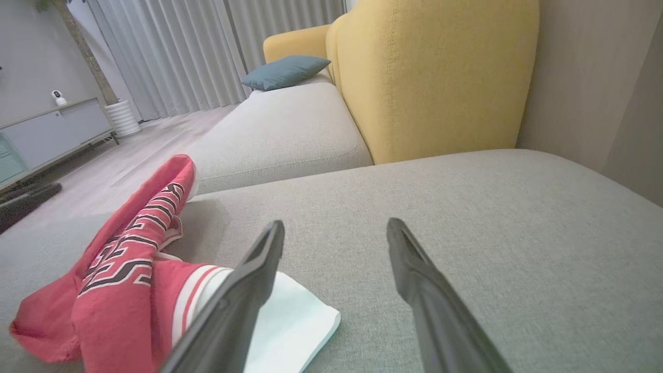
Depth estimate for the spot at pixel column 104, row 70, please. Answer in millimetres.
Depth: 2949 mm.

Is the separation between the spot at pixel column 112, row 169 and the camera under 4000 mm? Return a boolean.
true

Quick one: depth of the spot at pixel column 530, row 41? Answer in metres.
Roughly 0.442 m.

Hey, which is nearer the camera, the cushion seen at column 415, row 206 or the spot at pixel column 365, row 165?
The cushion seen at column 415, row 206 is closer to the camera.

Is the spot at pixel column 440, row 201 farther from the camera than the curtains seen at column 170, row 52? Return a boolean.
false

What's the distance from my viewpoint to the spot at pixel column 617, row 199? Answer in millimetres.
About 282 mm from the camera.

